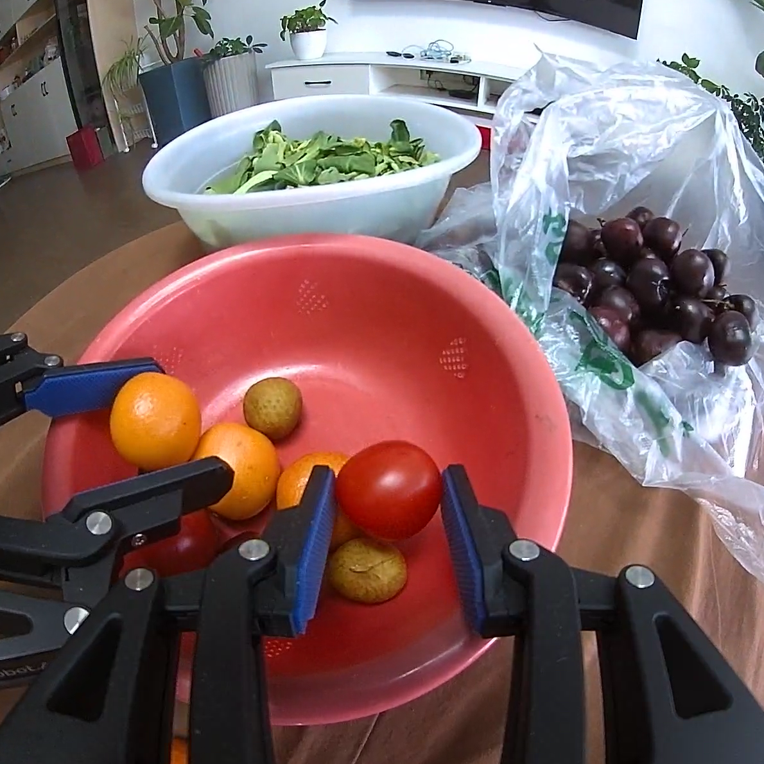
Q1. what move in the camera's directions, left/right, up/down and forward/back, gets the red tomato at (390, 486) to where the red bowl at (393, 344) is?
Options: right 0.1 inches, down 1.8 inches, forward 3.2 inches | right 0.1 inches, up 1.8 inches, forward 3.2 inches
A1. right 0.1 inches, up 1.8 inches, forward 3.2 inches

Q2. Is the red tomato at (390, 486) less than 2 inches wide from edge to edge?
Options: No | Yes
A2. Yes

